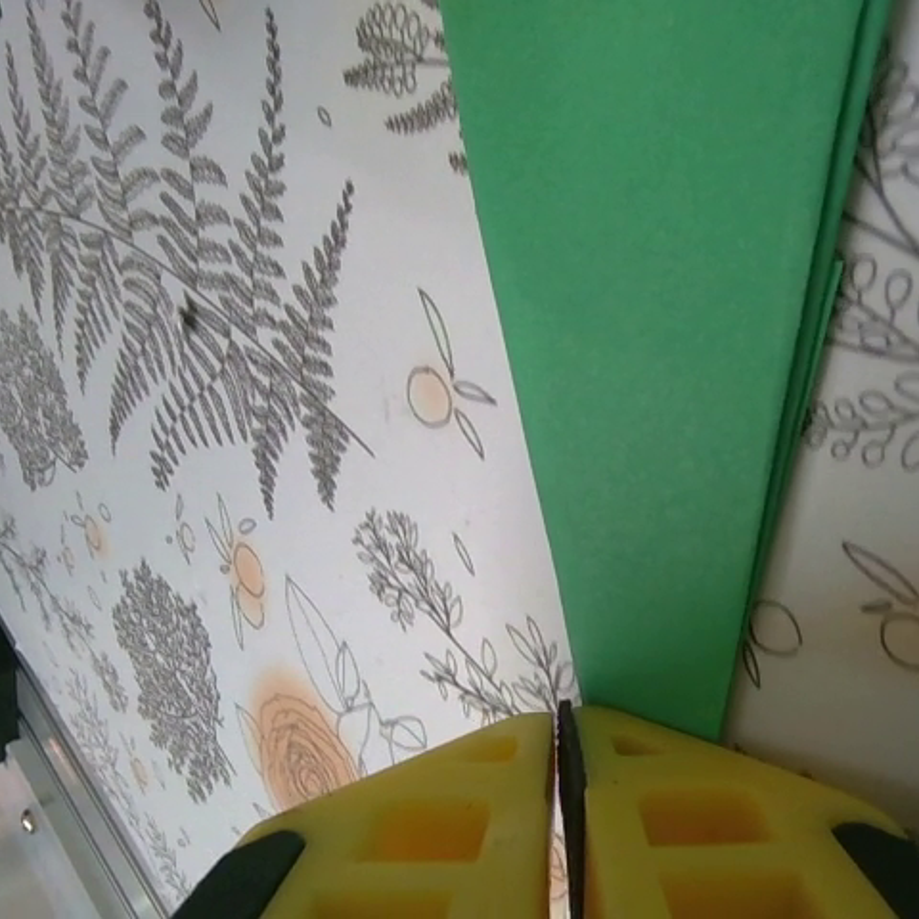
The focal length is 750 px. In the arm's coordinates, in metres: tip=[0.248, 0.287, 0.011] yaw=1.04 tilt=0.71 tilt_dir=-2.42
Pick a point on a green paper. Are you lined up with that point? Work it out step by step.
Green paper: at (655, 142)
Spot straight below the gripper: (577, 735)
Offset right in the image ≈ 0.012 m
Offset up in the image ≈ 0.068 m
Image right, in the arm's axes = (cos(yaw), sin(yaw)) = (cos(1.04), sin(1.04)) = (0.506, 0.862)
Image up, in the arm's axes = (-sin(yaw), cos(yaw)) = (-0.862, 0.506)
Move = offset right · image right + offset up · image up = 0.012 · (0.506, 0.862) + 0.068 · (-0.862, 0.506) = (-0.053, 0.045) m
Goal = tip + move = (0.248, 0.287) + (-0.053, 0.045) = (0.195, 0.332) m
Distance to move = √((-0.053)² + 0.045²) = 0.070 m
Lined up (within 0.02 m)? 0.070 ≥ 0.02, so no
